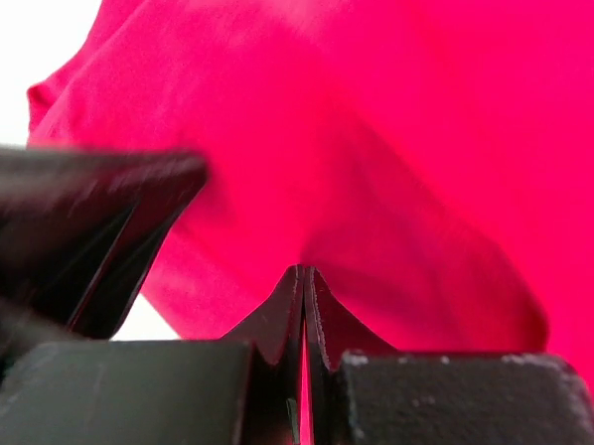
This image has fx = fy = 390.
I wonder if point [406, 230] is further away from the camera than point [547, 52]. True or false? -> true
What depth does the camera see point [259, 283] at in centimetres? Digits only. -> 16.7
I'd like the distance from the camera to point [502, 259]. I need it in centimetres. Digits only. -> 12.1
